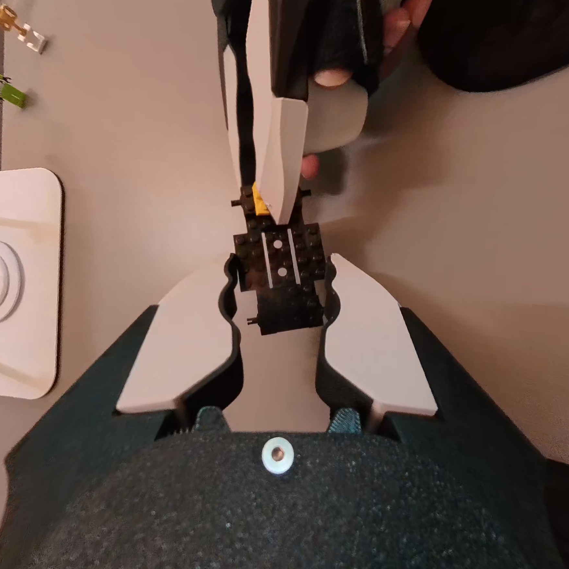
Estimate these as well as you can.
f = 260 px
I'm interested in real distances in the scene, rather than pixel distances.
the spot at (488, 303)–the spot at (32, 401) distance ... 16.1 in
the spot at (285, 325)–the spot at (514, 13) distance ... 9.3 in
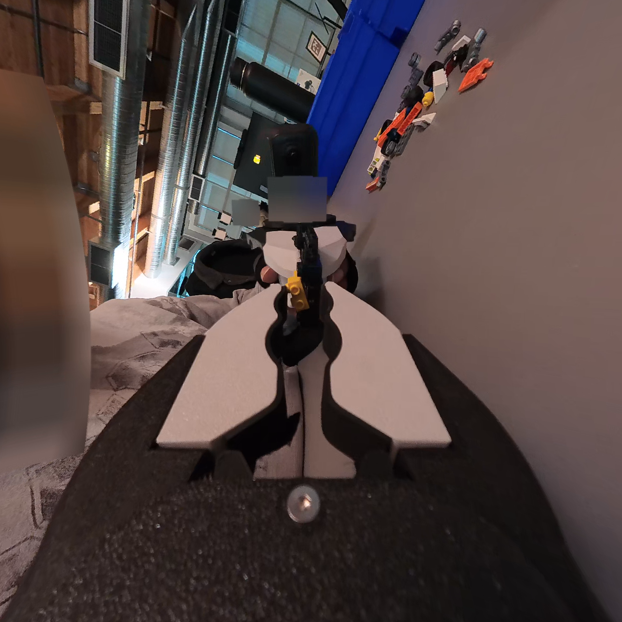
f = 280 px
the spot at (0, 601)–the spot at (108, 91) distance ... 164.5 in
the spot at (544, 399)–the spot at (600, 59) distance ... 6.3 in
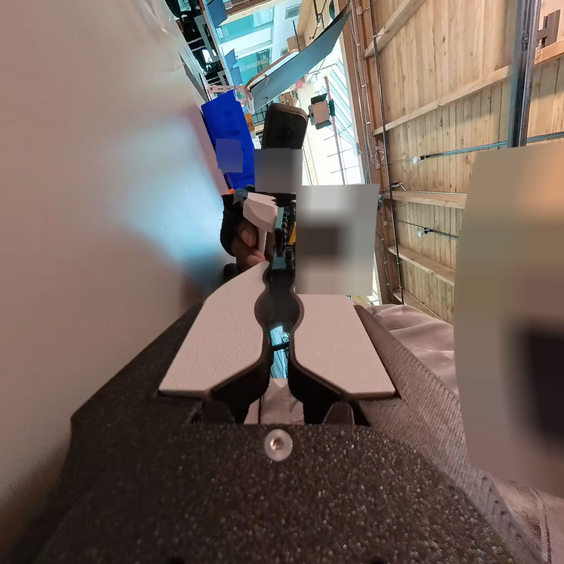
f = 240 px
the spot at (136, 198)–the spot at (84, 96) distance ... 2.5 in
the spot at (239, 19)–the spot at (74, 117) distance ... 254.0 in
